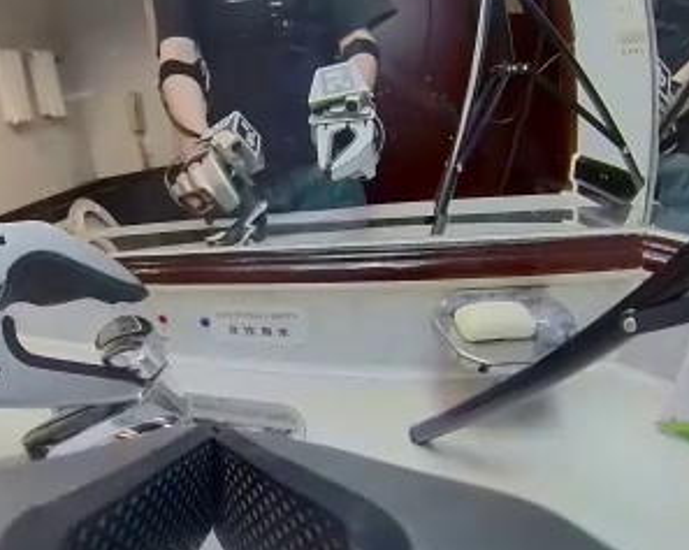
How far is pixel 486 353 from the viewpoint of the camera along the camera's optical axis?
9.96 inches

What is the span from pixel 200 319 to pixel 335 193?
61.4 cm

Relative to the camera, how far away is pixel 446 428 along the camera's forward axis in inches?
9.71

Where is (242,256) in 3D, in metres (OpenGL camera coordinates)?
(-0.093, 0.017, -0.313)

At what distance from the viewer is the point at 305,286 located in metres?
0.315

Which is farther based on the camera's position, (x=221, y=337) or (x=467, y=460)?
(x=221, y=337)

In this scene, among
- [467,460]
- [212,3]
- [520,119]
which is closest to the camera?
[467,460]

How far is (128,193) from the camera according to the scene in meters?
1.714

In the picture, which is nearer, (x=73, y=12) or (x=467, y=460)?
(x=467, y=460)

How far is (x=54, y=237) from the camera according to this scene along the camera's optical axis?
0.514 feet

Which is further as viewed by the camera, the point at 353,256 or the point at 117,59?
the point at 117,59

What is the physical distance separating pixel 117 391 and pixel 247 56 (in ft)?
2.644

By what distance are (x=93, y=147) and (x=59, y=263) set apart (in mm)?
2015

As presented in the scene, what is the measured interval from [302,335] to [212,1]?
0.804 metres

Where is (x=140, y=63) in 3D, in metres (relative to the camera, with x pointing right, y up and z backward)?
(-1.004, 1.135, -1.424)

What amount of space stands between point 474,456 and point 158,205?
6.477ft

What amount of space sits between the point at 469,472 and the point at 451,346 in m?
0.094

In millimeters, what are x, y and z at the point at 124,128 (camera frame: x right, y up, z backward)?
(-1169, 821, -1552)

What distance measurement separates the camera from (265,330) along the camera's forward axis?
1.122 feet

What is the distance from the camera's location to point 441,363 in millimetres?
345

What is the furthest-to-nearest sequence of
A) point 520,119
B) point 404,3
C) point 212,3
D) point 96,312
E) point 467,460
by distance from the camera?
point 404,3, point 520,119, point 212,3, point 96,312, point 467,460

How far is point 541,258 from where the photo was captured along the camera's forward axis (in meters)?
0.300

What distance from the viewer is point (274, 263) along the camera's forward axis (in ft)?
1.018
